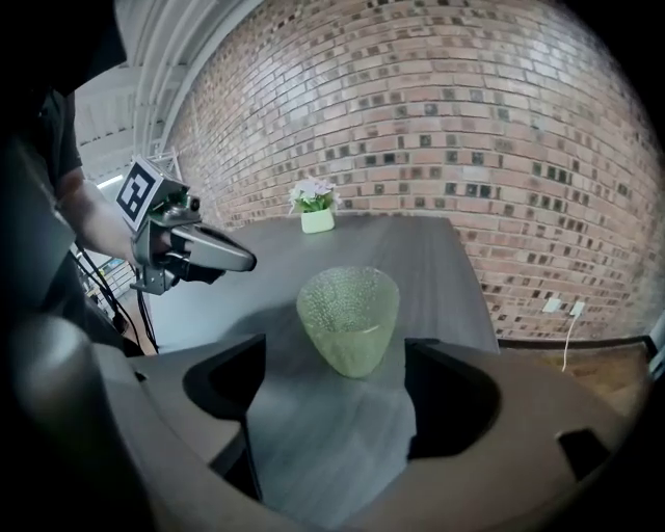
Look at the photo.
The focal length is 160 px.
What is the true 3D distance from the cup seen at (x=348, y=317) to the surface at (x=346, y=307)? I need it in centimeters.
About 1.4 cm.
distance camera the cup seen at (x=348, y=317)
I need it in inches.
About 6.5 in.
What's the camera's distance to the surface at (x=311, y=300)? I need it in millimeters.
About 139 mm.
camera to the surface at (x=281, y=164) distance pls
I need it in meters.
About 0.788 m.
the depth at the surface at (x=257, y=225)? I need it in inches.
About 35.9 in.
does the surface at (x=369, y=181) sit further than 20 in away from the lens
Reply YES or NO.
YES.
